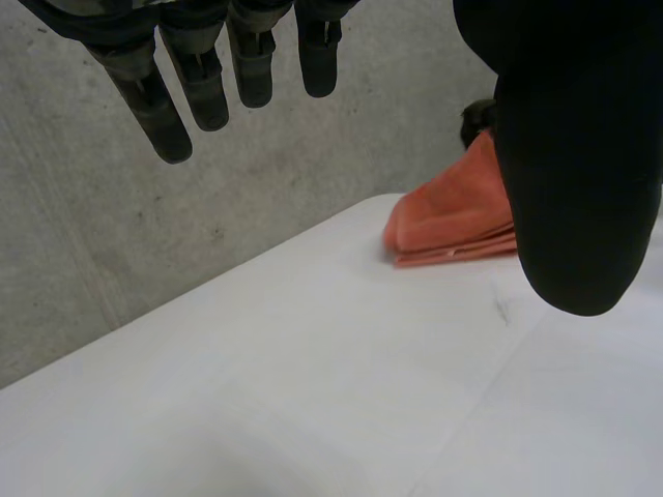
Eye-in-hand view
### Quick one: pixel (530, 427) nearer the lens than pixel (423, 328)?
Yes.

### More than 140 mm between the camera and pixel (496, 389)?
Yes.

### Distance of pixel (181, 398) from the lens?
Roughly 406 mm.

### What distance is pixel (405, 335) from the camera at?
Roughly 410 mm.

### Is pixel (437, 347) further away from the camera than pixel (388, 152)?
No.

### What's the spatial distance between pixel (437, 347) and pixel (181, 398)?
Roughly 257 mm.

